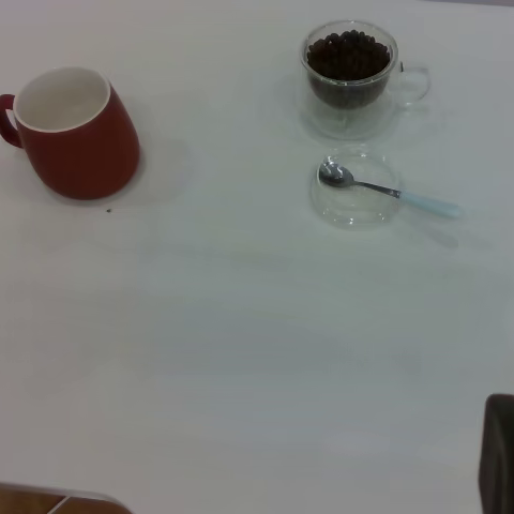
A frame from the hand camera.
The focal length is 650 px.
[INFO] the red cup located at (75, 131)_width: 89 millimetres
